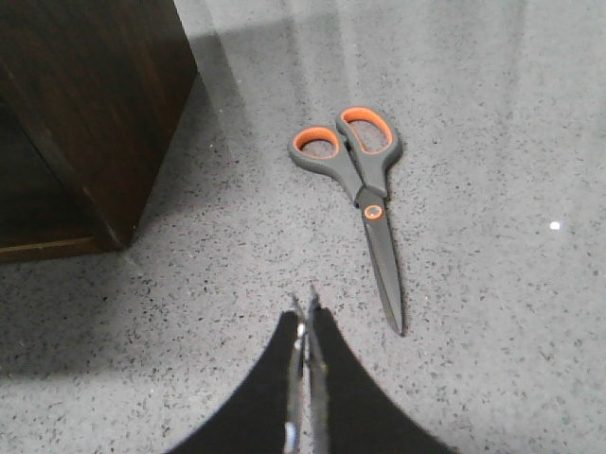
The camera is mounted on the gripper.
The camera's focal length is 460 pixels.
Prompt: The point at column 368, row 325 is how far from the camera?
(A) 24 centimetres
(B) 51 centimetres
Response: A

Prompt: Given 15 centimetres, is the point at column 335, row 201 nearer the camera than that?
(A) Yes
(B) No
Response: B

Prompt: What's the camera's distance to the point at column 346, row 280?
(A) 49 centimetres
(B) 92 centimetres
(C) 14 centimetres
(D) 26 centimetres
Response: D

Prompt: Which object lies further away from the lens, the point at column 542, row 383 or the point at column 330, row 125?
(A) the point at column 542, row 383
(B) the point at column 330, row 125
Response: B

